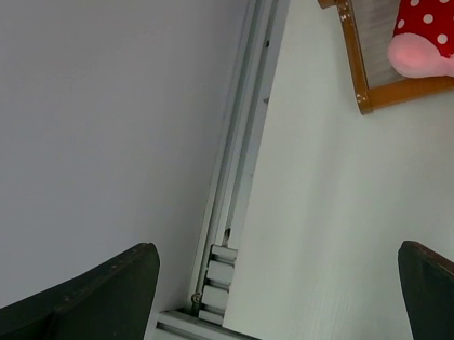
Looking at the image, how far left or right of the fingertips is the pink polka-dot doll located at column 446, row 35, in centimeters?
It's 13.6 centimeters right.

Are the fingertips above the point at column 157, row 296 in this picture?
Yes.

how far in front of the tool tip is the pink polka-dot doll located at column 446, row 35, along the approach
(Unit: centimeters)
Something like 23.8 centimeters.

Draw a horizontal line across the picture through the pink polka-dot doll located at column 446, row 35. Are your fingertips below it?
Yes.

